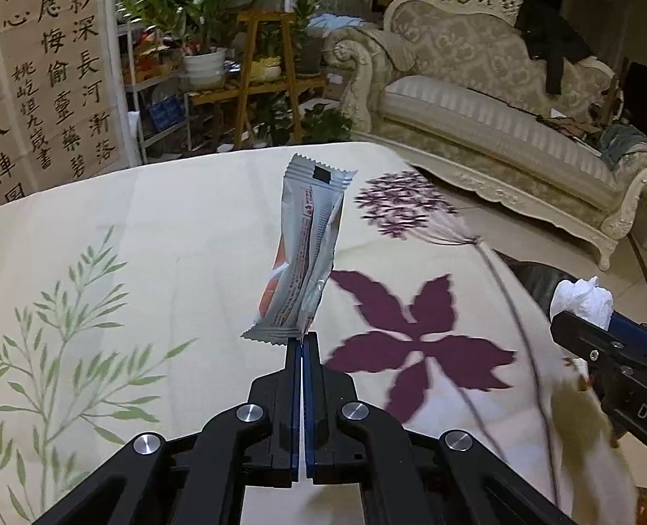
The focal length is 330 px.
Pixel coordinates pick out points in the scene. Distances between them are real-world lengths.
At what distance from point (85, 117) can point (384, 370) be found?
97.4cm

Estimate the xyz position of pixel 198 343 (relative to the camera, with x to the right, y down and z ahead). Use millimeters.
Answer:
(-75, 49, 185)

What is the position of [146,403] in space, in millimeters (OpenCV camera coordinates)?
(-97, 79, 152)

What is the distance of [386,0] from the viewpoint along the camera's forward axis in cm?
356.7

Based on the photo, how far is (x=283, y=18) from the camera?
35.65 inches

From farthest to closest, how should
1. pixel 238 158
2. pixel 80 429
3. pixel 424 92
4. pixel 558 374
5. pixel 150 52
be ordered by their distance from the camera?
pixel 424 92
pixel 150 52
pixel 238 158
pixel 558 374
pixel 80 429

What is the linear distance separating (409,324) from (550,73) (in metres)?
2.073

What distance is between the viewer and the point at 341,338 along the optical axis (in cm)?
19.9

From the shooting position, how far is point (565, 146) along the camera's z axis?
3.787 feet

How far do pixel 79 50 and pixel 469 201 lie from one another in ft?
5.645

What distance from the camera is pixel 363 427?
72 millimetres

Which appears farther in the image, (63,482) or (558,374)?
(558,374)

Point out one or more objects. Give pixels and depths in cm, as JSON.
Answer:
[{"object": "upright snack wrapper", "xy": [306, 254], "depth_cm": 11.2}]

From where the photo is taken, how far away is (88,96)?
0.652 meters

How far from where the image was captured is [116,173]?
31.8cm

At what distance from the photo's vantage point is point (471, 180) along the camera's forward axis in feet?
4.769

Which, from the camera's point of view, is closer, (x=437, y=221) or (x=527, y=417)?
(x=527, y=417)

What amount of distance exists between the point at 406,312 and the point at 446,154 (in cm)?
144.6
